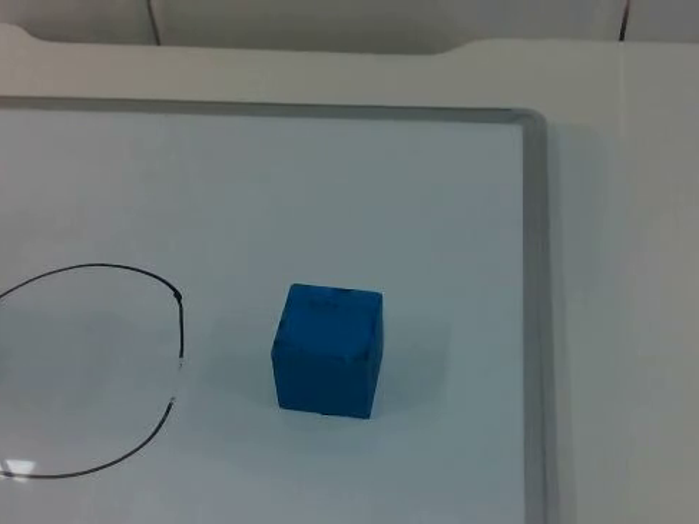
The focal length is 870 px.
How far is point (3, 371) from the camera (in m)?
0.50
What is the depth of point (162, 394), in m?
0.48
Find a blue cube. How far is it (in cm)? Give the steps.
Location: (328, 342)
Edge pixels: (320, 412), (334, 288)
Apparent span = sqrt((334 - 320)**2 + (412 - 288)**2) = 125 px
Physical span ~ 6.6 cm
Depth = focal length * physical span / apparent span = 870 * 6.6 / 125 = 45.9 cm
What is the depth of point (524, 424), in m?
0.46
